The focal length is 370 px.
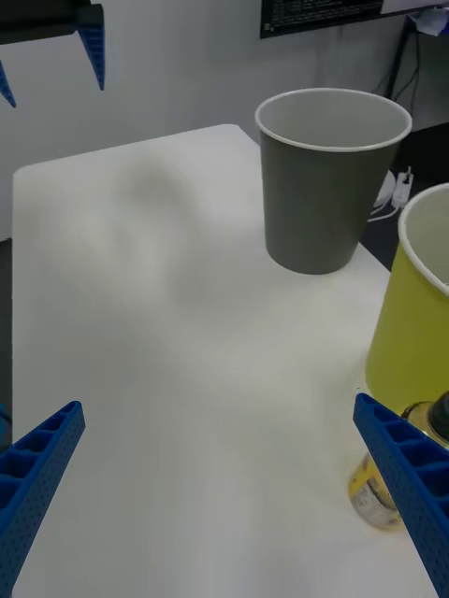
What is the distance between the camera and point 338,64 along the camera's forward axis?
1930 millimetres

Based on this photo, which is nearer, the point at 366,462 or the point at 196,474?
the point at 366,462

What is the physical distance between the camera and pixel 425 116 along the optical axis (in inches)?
94.10

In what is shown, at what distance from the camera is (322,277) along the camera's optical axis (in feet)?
2.013

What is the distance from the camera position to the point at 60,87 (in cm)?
153.6

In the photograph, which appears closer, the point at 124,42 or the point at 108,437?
the point at 108,437

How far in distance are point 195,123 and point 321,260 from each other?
5.149ft

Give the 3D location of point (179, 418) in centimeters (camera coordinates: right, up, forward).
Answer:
(-5.2, -14.3, 45.5)

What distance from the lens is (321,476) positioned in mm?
402

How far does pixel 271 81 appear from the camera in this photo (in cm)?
187.1

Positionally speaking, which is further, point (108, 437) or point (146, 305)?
point (146, 305)

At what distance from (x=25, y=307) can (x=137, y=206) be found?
1.055ft

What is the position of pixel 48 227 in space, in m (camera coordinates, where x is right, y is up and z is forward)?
(-0.346, 0.150, 0.734)

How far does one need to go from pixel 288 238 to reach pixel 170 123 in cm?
152.2

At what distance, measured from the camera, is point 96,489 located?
15.72 inches

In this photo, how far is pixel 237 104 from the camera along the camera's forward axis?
6.197 ft

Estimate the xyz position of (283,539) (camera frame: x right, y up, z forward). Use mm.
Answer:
(63, -237, 363)

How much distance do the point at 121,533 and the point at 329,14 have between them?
6.011 ft

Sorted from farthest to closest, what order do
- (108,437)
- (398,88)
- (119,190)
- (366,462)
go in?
(398,88) → (119,190) → (108,437) → (366,462)

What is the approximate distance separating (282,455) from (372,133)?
0.488 metres

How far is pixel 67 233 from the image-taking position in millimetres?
721

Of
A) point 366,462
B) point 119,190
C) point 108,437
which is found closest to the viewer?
point 366,462

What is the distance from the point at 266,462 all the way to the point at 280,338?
17.7 centimetres
